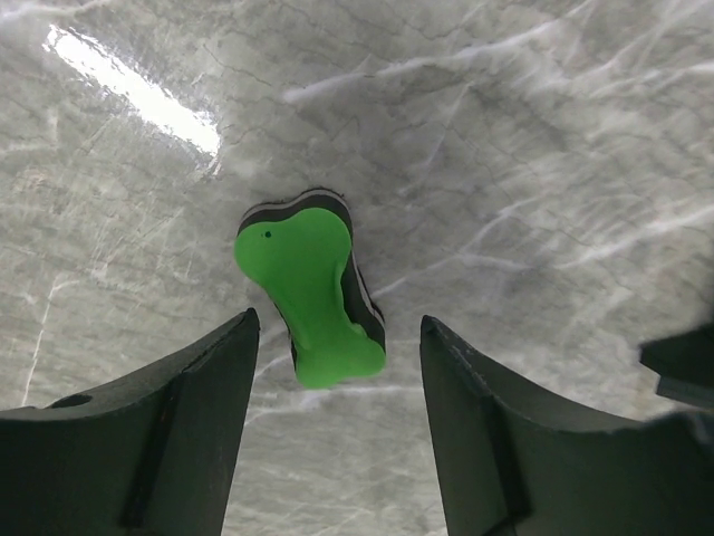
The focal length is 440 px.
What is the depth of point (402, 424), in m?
0.216
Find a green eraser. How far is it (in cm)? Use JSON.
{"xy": [312, 290], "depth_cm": 14.2}
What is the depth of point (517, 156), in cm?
14.7
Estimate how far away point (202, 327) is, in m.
0.175
